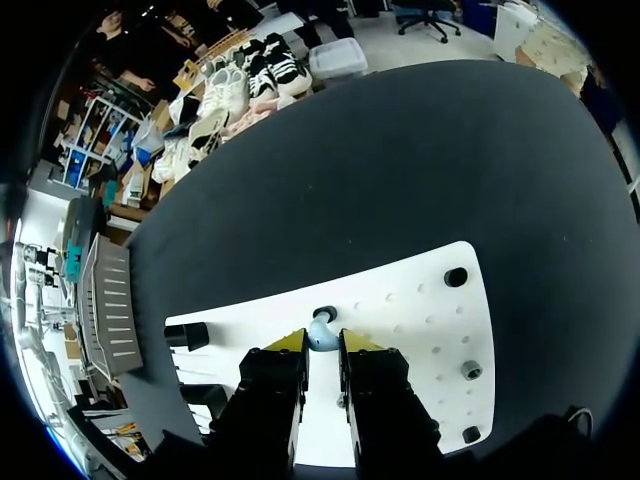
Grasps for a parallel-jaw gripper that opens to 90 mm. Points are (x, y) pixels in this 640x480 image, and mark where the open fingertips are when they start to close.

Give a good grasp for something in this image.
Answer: [[204, 306], [209, 361]]

